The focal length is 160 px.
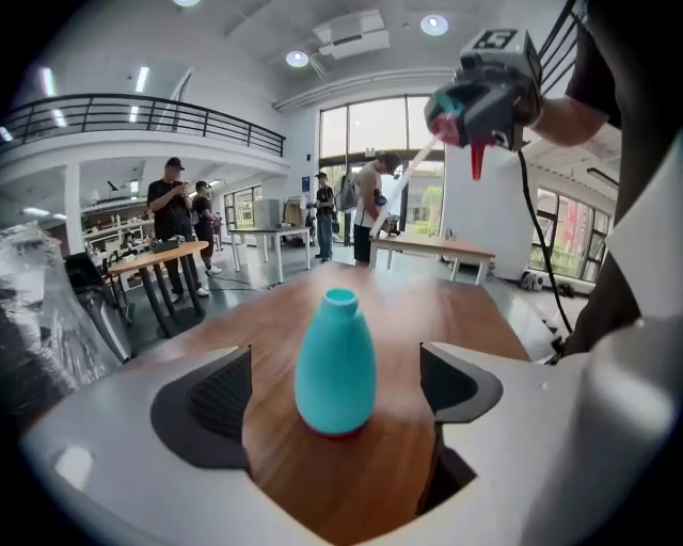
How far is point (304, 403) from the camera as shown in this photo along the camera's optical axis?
11.0 centimetres

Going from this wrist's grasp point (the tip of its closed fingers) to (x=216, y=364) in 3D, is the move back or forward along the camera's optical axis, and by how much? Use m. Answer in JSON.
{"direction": "back", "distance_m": 0.044}

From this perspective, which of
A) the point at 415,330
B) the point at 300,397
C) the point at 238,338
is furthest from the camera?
the point at 415,330

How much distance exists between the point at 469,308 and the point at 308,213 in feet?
14.796

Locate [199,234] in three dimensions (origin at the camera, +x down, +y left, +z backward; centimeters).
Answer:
(-55.1, 222.9, -202.4)

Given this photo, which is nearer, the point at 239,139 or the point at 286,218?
the point at 239,139

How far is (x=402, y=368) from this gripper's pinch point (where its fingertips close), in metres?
0.141

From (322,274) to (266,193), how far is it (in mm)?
5880

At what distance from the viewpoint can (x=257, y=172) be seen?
4.205 m

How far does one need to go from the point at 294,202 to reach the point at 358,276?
4.565m

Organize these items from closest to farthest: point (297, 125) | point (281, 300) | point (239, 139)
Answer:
point (281, 300), point (239, 139), point (297, 125)

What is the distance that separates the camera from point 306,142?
3.981 meters

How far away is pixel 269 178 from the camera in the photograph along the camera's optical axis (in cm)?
487.5

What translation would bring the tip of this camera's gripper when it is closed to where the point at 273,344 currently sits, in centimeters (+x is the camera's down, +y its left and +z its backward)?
(6.5, 11.4, -11.8)

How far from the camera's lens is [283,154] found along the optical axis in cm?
438.2

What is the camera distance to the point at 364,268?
624 mm

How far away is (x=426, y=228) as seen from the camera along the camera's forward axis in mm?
3621

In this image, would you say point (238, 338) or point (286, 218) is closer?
point (238, 338)

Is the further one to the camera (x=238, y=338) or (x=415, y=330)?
(x=415, y=330)

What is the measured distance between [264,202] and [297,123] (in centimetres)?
271.5

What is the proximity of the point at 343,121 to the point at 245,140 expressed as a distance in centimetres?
268.6

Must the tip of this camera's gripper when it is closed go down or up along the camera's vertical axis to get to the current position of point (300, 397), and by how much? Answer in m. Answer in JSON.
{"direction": "down", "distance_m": 0.055}

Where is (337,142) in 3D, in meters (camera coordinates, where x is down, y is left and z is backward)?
(-3.592, 0.109, -3.890)

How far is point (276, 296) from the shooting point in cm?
37.7

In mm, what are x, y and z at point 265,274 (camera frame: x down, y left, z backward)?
(88, 1254, -2516)

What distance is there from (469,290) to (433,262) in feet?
11.071

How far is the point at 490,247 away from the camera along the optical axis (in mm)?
2767
